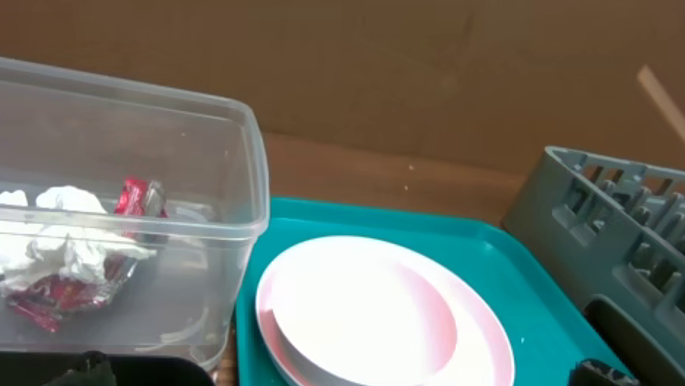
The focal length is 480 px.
The camera sees pixel (46, 363) at a depth of 22.3 cm.
The camera sees pixel (587, 174) at a depth of 57.3 cm.
The camera sees pixel (224, 195) at a depth of 39.6 cm.
The camera sees pixel (237, 217) at a depth of 31.8 cm.
The camera sees pixel (319, 246) at a depth of 37.3 cm.
